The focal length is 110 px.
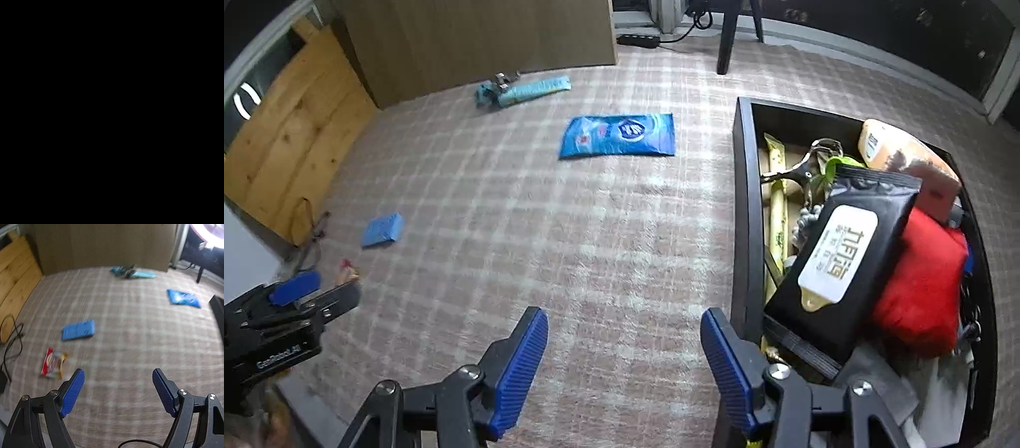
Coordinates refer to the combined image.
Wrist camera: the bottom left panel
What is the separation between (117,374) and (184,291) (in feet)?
1.100

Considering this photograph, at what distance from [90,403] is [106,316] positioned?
0.185 m

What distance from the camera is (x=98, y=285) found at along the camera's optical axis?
0.994 feet

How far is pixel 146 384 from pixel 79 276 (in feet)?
1.234

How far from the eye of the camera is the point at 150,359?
0.203m

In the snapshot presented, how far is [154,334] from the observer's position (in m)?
0.227

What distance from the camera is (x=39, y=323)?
10.02 inches

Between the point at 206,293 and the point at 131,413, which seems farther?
the point at 206,293

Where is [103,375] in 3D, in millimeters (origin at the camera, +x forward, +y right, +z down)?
(194, -17, 72)

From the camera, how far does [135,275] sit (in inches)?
12.35

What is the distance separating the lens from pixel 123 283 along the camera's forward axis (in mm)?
305

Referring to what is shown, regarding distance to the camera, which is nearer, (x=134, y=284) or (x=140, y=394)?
(x=140, y=394)

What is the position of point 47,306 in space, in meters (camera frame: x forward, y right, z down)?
(0.281, -0.193, -0.089)

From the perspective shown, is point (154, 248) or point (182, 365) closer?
point (182, 365)

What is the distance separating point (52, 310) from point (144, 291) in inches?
10.34

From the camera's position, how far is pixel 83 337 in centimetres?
22.9

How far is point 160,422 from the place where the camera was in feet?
0.476
